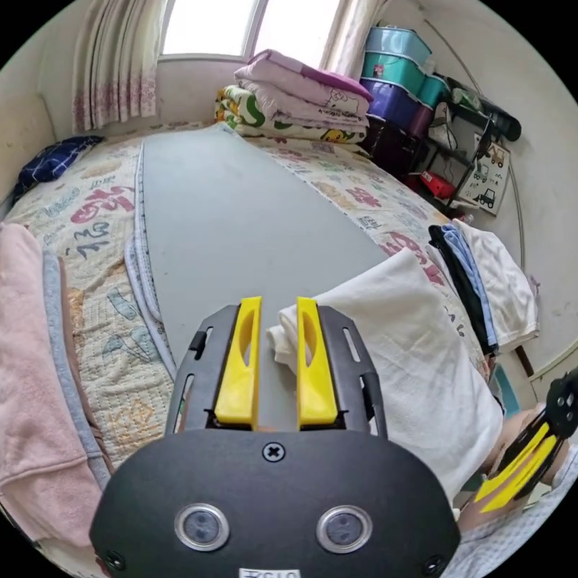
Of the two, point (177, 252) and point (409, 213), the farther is point (409, 213).
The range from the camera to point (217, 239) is 16.0 in.
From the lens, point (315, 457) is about 1.7 in away.
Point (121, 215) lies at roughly 16.9 in from the camera.
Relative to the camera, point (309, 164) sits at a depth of 36.8 in.
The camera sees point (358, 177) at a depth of 39.3 in.
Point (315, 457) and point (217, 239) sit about 16.8 in from each other.
